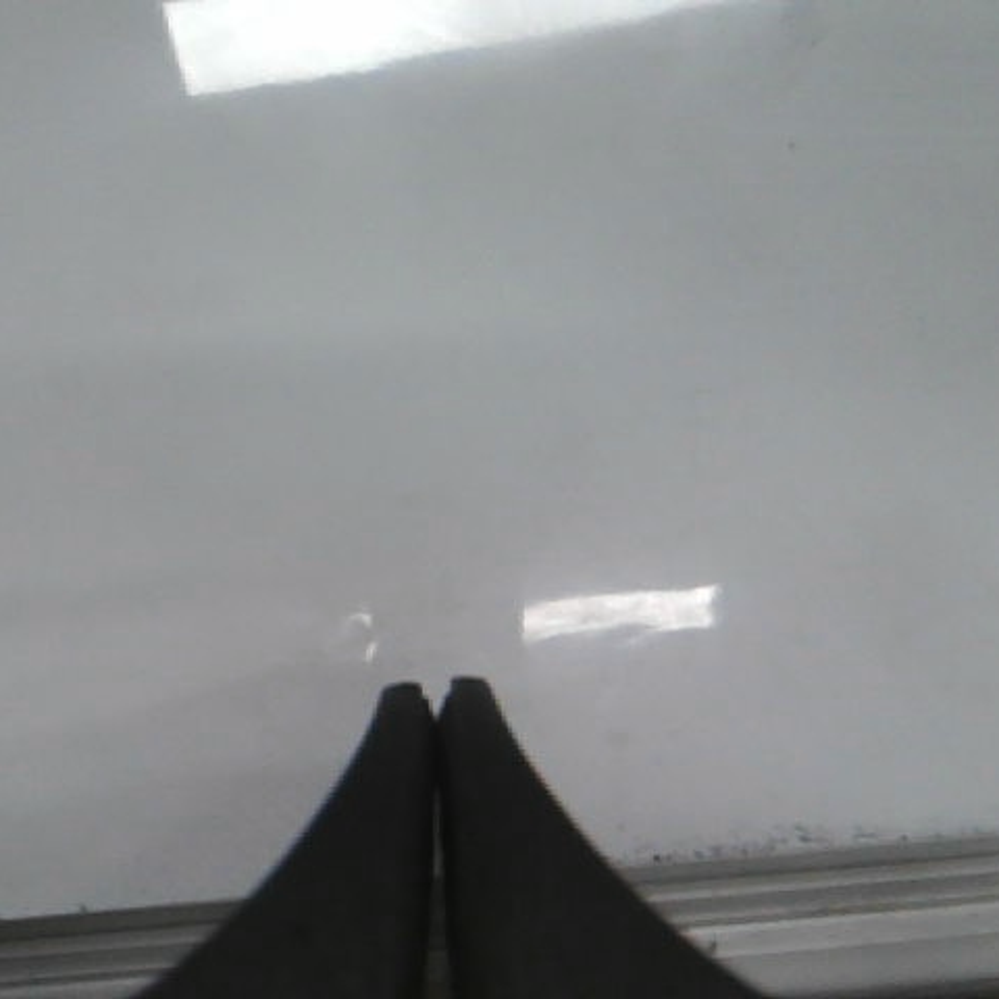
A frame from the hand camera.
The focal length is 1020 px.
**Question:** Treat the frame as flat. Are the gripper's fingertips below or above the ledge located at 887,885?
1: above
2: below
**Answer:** 1: above

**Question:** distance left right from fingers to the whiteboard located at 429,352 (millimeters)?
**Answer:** 1 mm to the left.

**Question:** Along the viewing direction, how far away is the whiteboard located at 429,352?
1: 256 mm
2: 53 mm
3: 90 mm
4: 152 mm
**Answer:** 4: 152 mm

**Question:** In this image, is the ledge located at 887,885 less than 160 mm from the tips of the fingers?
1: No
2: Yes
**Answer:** 2: Yes

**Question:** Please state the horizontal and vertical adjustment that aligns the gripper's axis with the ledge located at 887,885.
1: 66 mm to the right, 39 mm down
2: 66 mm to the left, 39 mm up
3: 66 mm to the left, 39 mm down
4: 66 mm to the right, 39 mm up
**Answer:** 1: 66 mm to the right, 39 mm down

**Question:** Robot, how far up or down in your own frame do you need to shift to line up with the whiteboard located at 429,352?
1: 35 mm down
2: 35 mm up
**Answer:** 2: 35 mm up

